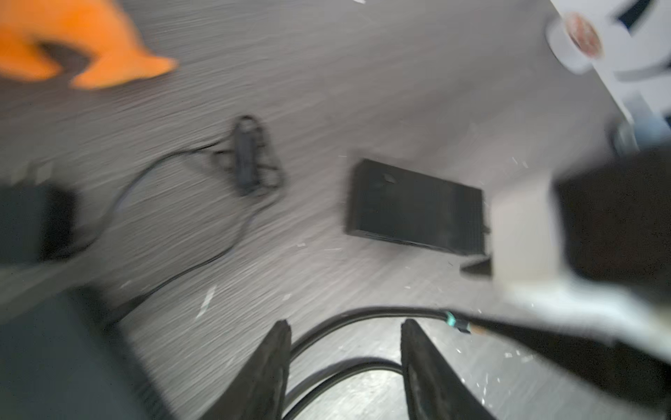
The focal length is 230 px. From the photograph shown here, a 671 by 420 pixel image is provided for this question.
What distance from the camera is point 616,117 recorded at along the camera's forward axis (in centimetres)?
40.6

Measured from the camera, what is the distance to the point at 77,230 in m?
0.173

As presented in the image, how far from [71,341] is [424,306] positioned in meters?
0.263

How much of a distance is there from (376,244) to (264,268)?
0.353 ft

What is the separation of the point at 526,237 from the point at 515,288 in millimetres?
13

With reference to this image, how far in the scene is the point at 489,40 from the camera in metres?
0.360

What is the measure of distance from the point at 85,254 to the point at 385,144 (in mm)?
273

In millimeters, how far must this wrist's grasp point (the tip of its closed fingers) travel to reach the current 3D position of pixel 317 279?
122

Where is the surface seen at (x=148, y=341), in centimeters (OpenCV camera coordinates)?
(-14.2, 9.6, 17.1)

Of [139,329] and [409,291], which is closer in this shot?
[139,329]

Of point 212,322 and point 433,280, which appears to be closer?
point 212,322

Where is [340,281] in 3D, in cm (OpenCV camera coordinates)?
(-0.2, 7.0, 21.8)

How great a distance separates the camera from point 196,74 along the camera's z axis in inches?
8.83

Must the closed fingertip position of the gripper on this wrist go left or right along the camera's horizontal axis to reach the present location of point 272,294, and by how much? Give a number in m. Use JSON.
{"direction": "left", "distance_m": 0.059}

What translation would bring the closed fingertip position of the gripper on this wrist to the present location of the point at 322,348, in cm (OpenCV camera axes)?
(-1.7, 6.7, 10.7)

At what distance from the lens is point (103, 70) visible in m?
0.186

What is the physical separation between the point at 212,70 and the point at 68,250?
0.179 metres

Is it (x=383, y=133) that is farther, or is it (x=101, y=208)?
(x=383, y=133)

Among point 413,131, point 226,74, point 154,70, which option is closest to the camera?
point 154,70

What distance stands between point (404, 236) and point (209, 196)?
0.177 metres

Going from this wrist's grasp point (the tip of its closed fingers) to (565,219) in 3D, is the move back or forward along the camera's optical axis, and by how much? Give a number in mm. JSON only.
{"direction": "back", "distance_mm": 37}

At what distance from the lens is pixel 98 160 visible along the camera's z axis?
0.187 meters

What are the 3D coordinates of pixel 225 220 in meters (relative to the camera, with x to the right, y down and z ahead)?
(-0.102, 0.016, 0.202)

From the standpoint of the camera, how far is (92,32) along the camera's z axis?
17.8 cm

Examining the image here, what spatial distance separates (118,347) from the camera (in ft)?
0.509

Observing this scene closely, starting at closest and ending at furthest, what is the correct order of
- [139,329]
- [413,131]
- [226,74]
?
[139,329]
[226,74]
[413,131]

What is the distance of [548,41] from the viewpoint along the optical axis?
40.1cm
